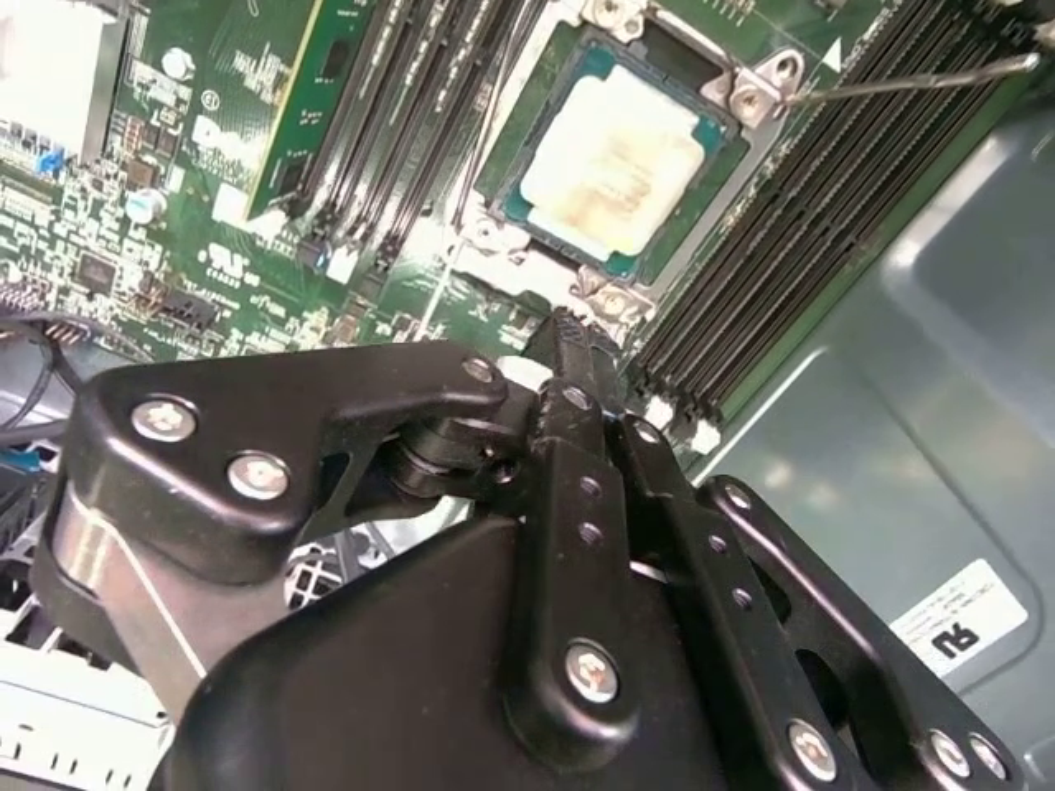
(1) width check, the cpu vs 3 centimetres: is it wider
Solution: yes
